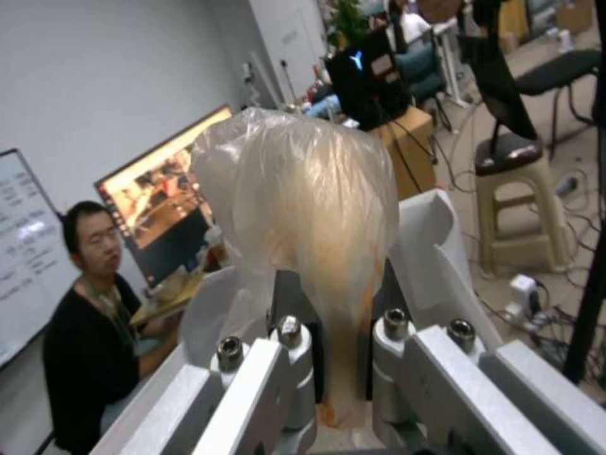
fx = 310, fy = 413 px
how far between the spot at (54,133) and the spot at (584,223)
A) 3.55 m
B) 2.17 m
A
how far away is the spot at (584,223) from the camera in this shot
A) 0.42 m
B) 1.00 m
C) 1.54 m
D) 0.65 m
C
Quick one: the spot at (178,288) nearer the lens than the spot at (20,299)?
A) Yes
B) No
A
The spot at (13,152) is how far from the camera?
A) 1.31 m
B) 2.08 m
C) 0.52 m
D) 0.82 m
B
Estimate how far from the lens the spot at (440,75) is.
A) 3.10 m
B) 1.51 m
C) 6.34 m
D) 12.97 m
A
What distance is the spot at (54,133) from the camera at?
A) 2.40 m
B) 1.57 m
A
